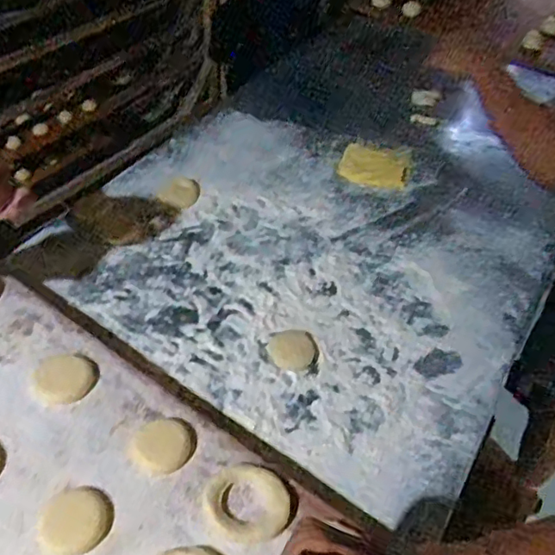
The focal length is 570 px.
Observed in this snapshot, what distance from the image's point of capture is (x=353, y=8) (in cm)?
86.4

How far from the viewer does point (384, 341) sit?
0.712m

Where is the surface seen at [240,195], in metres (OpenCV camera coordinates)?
(-0.058, -0.129, 0.895)

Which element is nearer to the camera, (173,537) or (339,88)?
(173,537)

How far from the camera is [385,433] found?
0.623 metres

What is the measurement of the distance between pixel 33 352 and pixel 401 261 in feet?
1.609

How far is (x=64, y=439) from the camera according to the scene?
21.57 inches

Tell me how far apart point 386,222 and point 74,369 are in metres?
0.493

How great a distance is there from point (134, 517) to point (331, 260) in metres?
0.425

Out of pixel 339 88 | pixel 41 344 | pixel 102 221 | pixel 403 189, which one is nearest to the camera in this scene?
pixel 41 344

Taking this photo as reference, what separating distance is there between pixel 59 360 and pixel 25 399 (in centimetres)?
5.3

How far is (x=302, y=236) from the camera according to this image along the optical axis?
0.833 m

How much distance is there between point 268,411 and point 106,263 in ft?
1.037

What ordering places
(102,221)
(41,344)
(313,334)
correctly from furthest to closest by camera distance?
(102,221) → (313,334) → (41,344)

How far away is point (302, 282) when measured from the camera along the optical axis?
0.767 metres

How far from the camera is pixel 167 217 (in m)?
0.843

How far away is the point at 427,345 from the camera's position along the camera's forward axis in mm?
709

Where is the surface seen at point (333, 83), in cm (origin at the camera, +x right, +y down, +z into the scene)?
(10.1, -35.6, 105.6)

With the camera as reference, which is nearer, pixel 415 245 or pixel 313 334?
pixel 313 334

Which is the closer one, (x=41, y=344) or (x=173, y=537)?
(x=173, y=537)

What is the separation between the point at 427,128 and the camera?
1.043m

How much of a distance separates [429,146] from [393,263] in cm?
33.4

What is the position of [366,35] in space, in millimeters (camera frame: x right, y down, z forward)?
(144, -393, 941)
